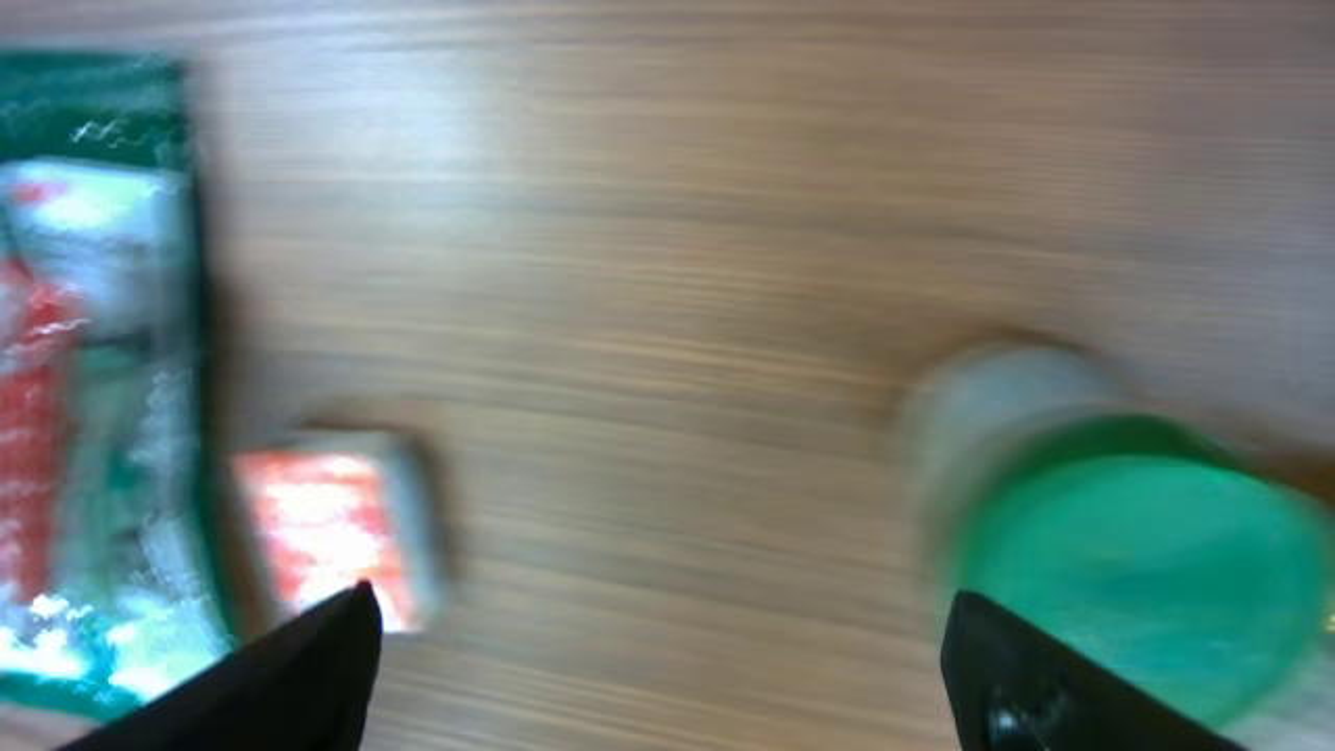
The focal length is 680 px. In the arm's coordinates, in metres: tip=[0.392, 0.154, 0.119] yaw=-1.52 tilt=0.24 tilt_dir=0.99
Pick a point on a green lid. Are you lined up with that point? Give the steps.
Green lid: at (1152, 553)
Going straight down, the gripper lands at: (740, 370)
Offset right in the image: about 0.082 m
Offset up in the image: about -0.005 m
Image right, in the arm's axes = (cos(yaw), sin(yaw)) = (cos(-1.52), sin(-1.52)) = (0.051, -0.999)
Image up, in the arm's axes = (-sin(yaw), cos(yaw)) = (0.999, 0.051)
Move = offset right * image right + offset up * image up = 0.082 * (0.051, -0.999) + (-0.005) * (0.999, 0.051) = (-0.001, -0.082) m
Target = tip + move = (0.392, 0.154) + (-0.001, -0.082) = (0.391, 0.072) m
Length of the move = sqrt((-0.001)^2 + (-0.082)^2) = 0.082 m
Lined up (within 0.02 m)? 0.082 >= 0.02, so no
